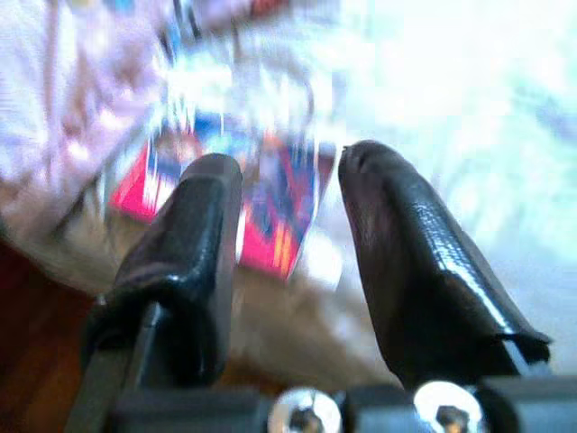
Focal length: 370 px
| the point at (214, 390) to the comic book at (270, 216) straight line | 30.7cm. |
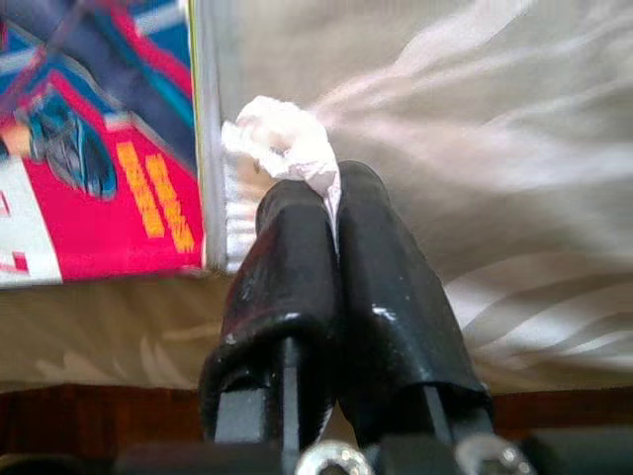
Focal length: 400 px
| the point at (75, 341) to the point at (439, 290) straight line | 15.9cm. |
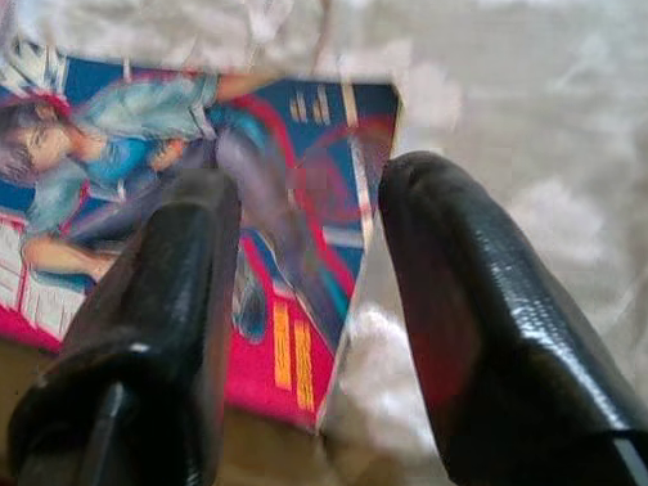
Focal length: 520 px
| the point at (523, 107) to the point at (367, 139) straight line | 8.2cm. |
